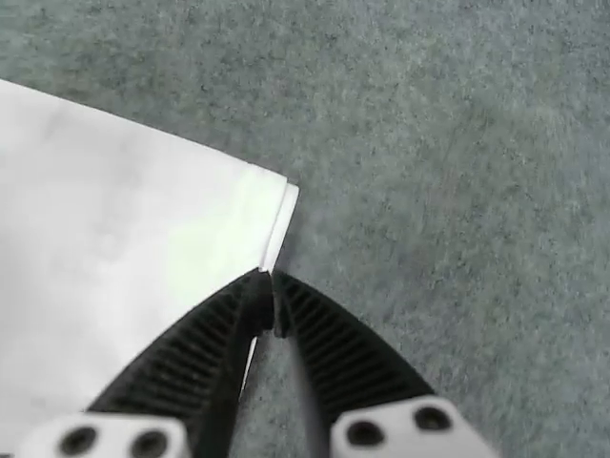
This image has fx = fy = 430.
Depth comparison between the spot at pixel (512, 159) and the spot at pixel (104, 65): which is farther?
Depth comparison of the spot at pixel (512, 159) and the spot at pixel (104, 65): the farther is the spot at pixel (512, 159).

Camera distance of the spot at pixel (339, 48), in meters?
The depth at the spot at pixel (339, 48) is 0.240 metres.

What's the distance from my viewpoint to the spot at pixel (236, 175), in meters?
The spot at pixel (236, 175) has a depth from the camera of 0.220 metres.

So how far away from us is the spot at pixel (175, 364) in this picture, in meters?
The distance from the camera to the spot at pixel (175, 364) comes out to 0.092 metres.

